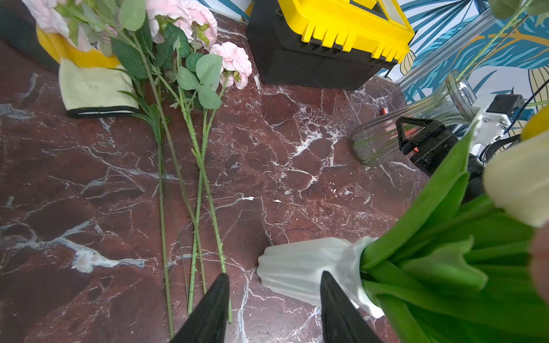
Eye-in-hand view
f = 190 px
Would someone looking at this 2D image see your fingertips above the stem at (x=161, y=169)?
no

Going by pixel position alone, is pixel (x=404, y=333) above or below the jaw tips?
below

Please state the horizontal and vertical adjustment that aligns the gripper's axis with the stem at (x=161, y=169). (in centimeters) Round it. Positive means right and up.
-16, -3

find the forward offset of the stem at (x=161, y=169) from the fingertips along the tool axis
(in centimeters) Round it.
18

